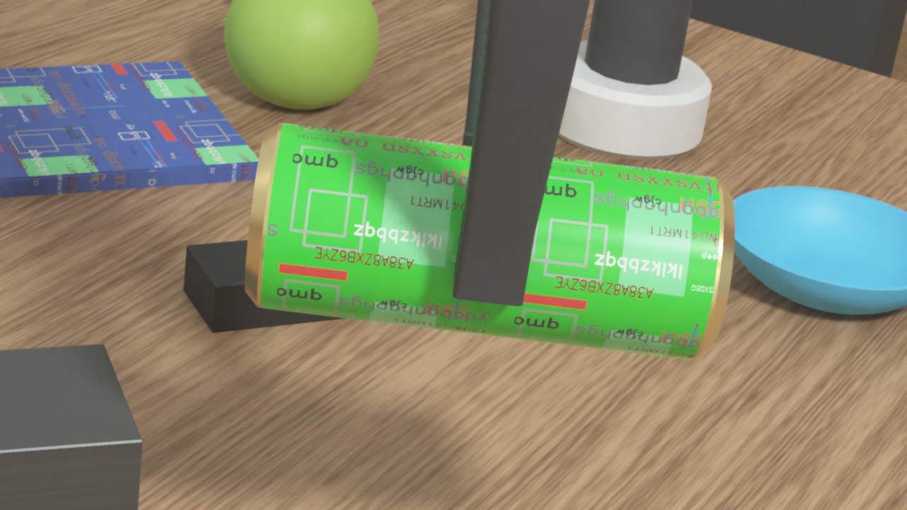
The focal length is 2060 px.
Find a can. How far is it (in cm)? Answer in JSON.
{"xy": [404, 234], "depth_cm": 56.4}
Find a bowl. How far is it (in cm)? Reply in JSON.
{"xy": [825, 248], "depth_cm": 95.3}
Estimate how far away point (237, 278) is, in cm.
81.6
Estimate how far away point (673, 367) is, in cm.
84.3
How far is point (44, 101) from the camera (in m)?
0.981
